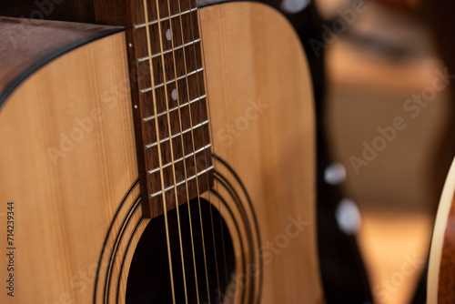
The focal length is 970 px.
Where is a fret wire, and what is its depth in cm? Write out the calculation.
Location: (172, 80)
Edges: (141, 92), (203, 68)
Apparent size = sqrt((203 - 141)^2 + (92 - 68)^2) = 66 px
Actual size: about 5.3 cm
Distance from the camera = focal length * actual size / apparent size = 970 * 5.3 / 66 = 77.9 cm
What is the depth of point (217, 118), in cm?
88.1
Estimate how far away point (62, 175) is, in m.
0.748
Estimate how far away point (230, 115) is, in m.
0.895
